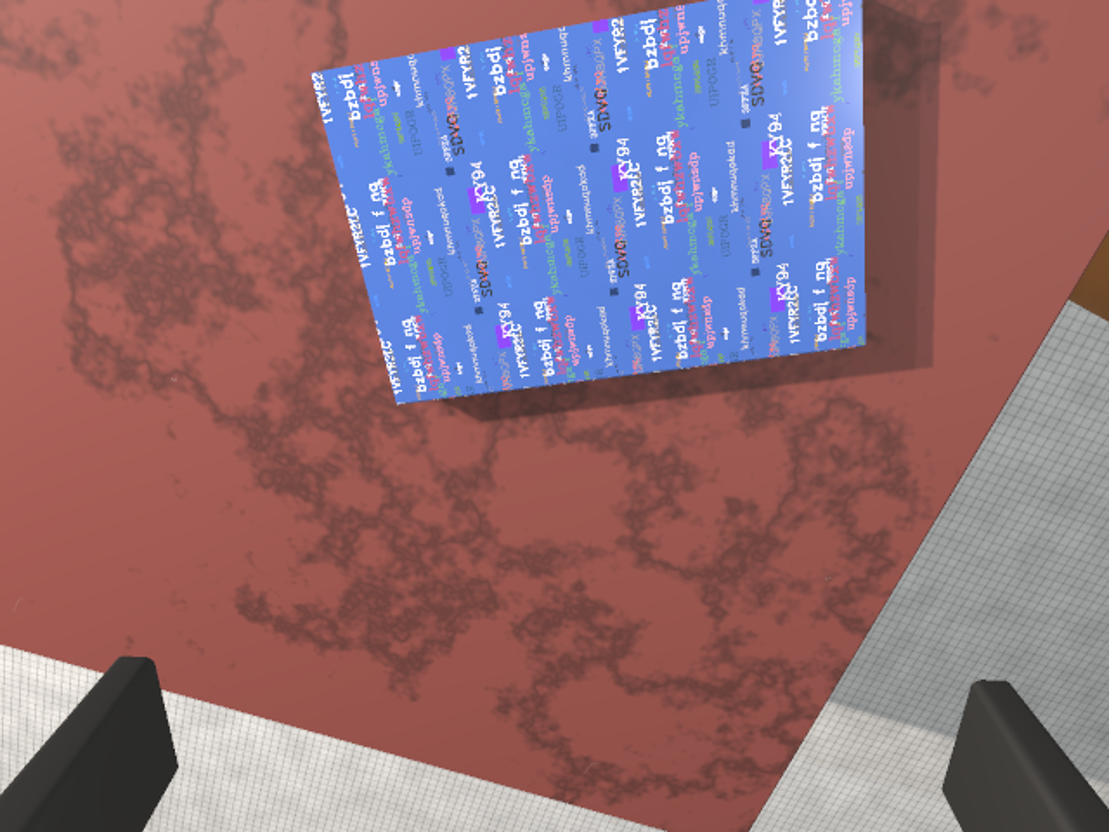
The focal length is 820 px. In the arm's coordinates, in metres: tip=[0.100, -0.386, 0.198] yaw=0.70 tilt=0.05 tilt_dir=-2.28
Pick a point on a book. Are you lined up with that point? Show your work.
Book: pixel (609, 195)
Where the gripper would land: (600, 230)
Error right in the picture: about 0.003 m
Error up in the picture: about 0.014 m
Picture right, in the arm's axes = (cos(yaw), sin(yaw)) = (cos(0.70), sin(0.70)) = (0.765, 0.644)
Picture up, in the arm's axes = (-sin(yaw), cos(yaw)) = (-0.644, 0.765)
Move = error right * picture right + error up * picture up = 0.003 * (0.765, 0.644) + 0.014 * (-0.644, 0.765) = (-0.007, 0.013) m
Target = tip + move = (0.100, -0.386) + (-0.007, 0.013) = (0.093, -0.373) m
Length of the move = sqrt((-0.007)^2 + 0.013^2) = 0.015 m
Lined up (within 0.02 m)? 0.015 < 0.02, so yes
